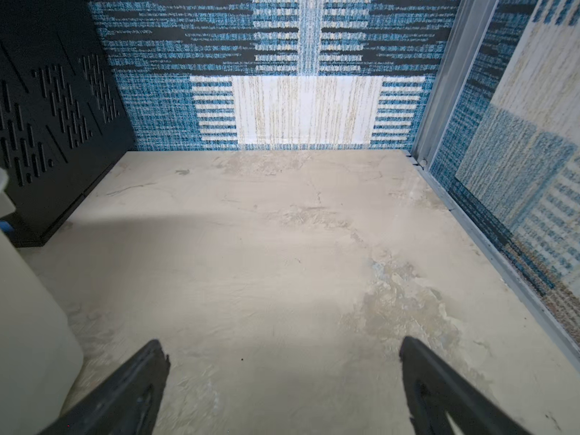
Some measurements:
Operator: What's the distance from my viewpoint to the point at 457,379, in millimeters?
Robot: ~72 mm
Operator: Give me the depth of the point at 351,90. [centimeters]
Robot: ~43.8 cm
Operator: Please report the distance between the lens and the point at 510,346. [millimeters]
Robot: ~203 mm
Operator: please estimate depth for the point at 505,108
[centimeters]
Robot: ~32.0 cm
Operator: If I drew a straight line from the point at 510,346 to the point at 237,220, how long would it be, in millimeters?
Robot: ~281 mm
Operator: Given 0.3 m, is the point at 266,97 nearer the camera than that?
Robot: no
